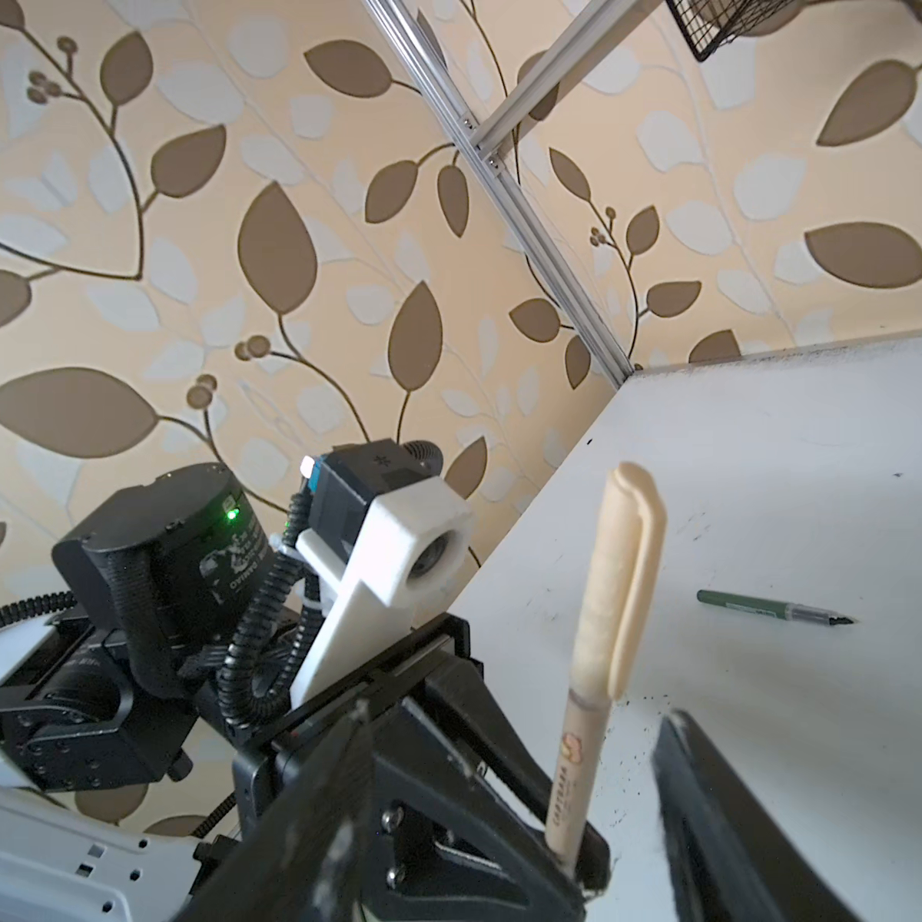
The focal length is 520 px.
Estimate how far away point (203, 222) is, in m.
0.63
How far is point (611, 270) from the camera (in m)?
0.80
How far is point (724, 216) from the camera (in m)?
0.61
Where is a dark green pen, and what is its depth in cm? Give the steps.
Pixel: (744, 603)
Endpoints: (697, 597), (853, 621)
Span in the image = sqrt((853 - 697)^2 + (621 - 597)^2) = 158 px
Physical span ≈ 11.7 cm
Depth = focal length * physical span / span in the image = 520 * 11.7 / 158 = 38.5 cm
